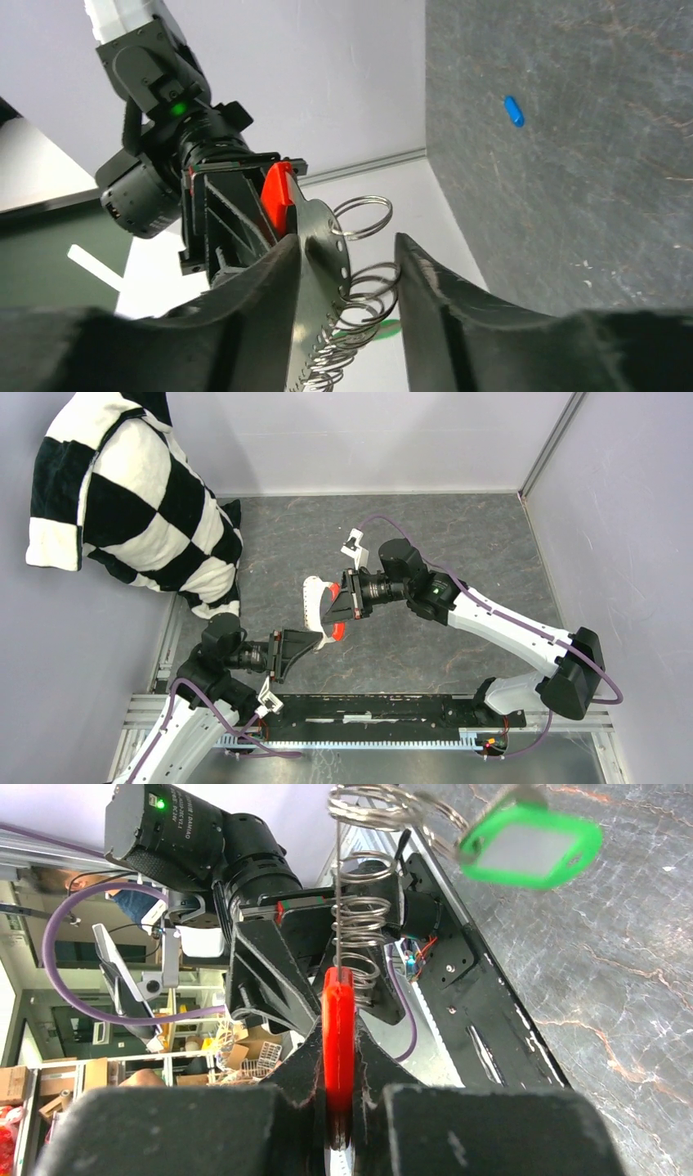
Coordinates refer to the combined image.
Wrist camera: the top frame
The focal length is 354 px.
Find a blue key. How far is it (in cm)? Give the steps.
Pixel: (513, 111)
Endpoints: (506, 95), (522, 126)
Size in pixels = sqrt((522 - 506)^2 + (126 - 95)^2) = 35 px
Real size ≈ 4.8 cm
Depth = focal length * real size / size in pixels = 354 * 4.8 / 35 = 48.5 cm
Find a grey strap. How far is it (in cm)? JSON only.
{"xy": [314, 245], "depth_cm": 14.1}
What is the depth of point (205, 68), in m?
0.79
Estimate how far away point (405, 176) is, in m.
1.06
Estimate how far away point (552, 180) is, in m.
0.43
